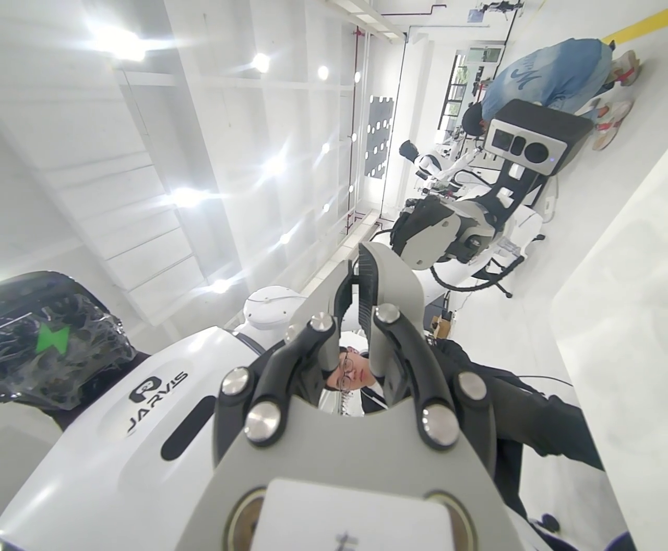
Prompt: Say the depth of point [115, 272]. No need to be exact. Use a full sentence.
Response: Point [115, 272] appears at a camera distance of 3.0m.

Prompt: how far point [121, 441] from point [115, 272]
No need to be exact. Use a full sentence.
Response: distance from point [121, 441] to point [115, 272] is roughly 4.0m

Prompt: whats closer to the camera point [530, 346] or point [121, 441]
Use a full sentence.
Response: From the camera's viewpoint, the closer of point [530, 346] and point [121, 441] is point [121, 441].

Prompt: From where this photo was taken, how far away is point [249, 114]? No need to be exact. Use a full sentence.
Response: The z-distance from the camera to point [249, 114] is 3.7m.

Prompt: What's farther from the viewpoint: point [178, 102] or point [194, 396]? Use a full sentence.
Response: Looking at point [178, 102] and point [194, 396], the one further back is point [178, 102].

Prompt: Please report the distance between the lens and point [206, 152]. No need to be exact. Use a full sentence.
Response: From where the picture was taken, point [206, 152] is about 3.4m away.

